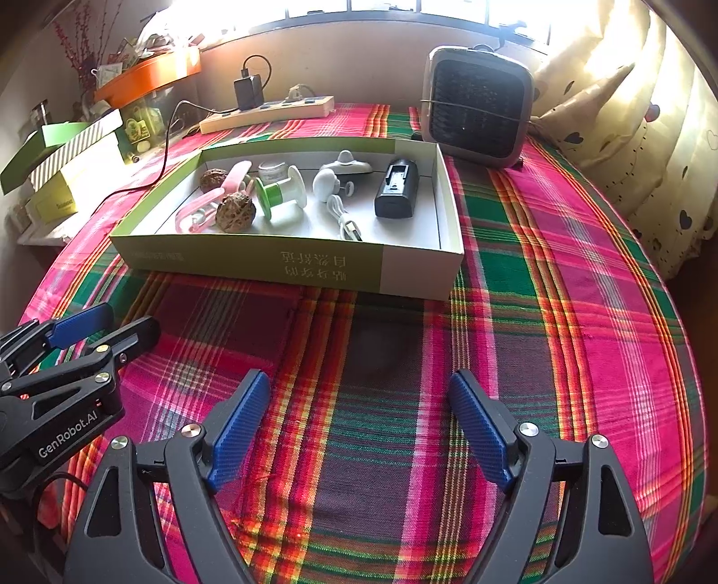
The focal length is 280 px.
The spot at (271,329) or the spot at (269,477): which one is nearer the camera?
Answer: the spot at (269,477)
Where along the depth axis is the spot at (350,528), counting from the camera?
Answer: 0.081 meters
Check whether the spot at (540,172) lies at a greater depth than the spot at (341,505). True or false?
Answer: true
